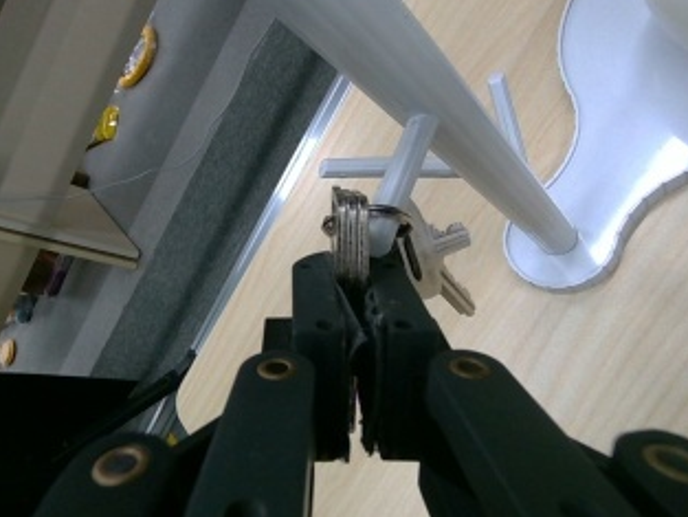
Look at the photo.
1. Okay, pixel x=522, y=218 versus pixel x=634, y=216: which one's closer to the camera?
pixel x=522, y=218
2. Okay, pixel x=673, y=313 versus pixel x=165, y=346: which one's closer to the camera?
pixel x=673, y=313
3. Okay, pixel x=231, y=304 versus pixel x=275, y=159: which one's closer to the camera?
pixel x=231, y=304
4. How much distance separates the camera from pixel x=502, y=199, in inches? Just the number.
7.4
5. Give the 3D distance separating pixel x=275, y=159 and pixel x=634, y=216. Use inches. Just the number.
45.0
